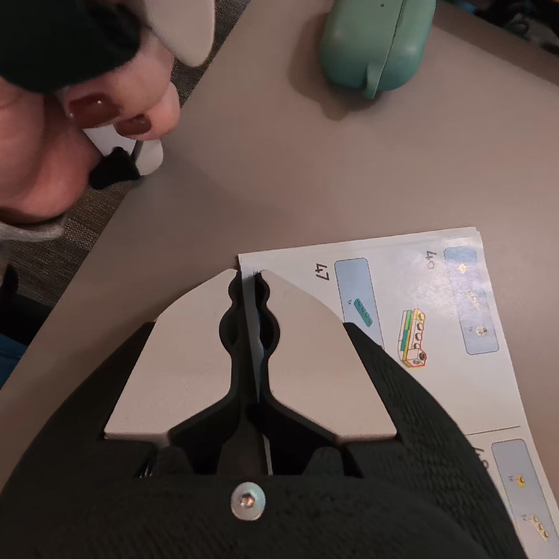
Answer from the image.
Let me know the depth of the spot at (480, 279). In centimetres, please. 16.7 centimeters.
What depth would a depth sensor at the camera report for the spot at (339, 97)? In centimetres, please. 17.6 centimeters.
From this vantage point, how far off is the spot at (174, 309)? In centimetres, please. 9.8 centimeters.
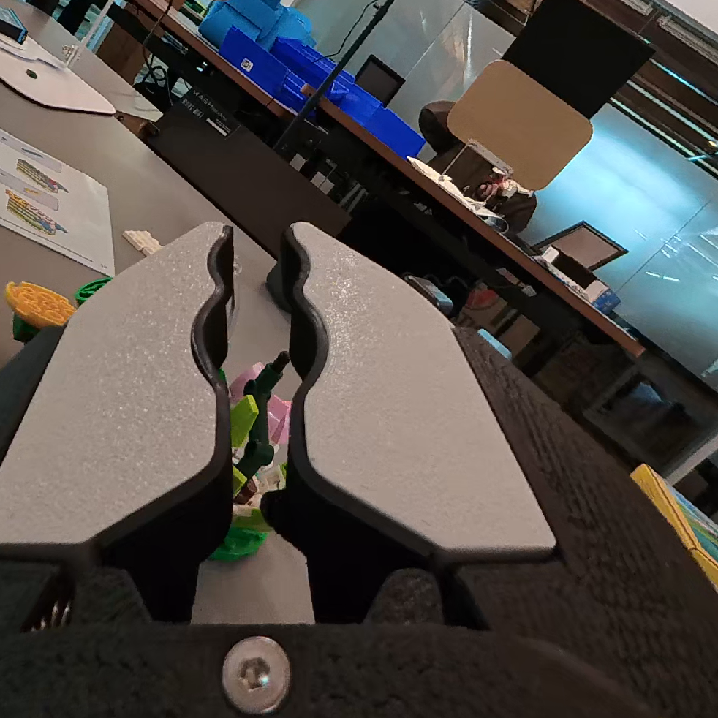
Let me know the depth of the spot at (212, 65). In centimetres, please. 174.0 centimeters.
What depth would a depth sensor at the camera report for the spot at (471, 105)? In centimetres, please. 165.9 centimeters.
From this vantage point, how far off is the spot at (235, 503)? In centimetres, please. 21.0 centimeters.
